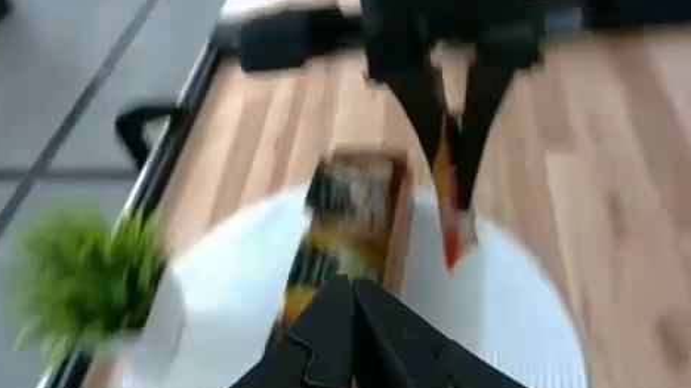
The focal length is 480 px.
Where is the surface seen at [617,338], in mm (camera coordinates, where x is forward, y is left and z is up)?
(368, -205, -109)

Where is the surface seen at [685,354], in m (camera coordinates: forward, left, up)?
(0.355, -0.246, -0.117)

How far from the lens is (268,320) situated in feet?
1.367

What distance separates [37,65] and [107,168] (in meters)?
1.209

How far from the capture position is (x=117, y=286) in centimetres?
32.5

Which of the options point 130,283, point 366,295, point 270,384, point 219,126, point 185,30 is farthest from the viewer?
point 185,30

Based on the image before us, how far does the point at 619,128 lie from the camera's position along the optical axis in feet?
1.671

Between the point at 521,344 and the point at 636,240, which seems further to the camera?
the point at 636,240

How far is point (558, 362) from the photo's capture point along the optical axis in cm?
36.1

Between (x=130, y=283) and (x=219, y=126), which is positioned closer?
(x=130, y=283)

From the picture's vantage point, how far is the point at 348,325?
0.260 feet

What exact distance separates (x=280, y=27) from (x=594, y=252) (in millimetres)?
340

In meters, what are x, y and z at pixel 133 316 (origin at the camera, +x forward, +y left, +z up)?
(0.336, 0.155, -0.089)

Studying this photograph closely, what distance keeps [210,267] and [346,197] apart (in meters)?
0.157

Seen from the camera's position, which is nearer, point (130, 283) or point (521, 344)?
point (130, 283)

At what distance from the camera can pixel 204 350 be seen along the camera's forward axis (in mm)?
406

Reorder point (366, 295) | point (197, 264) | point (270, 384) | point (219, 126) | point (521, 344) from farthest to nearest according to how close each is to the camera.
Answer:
point (219, 126) → point (197, 264) → point (521, 344) → point (366, 295) → point (270, 384)

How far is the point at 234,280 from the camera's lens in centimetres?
45.0

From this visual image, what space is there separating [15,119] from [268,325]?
256.4 centimetres

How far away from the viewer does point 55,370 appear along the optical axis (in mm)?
396

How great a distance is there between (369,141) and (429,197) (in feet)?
0.357

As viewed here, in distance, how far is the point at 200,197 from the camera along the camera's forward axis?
20.93 inches

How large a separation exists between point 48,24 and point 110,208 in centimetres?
196.2
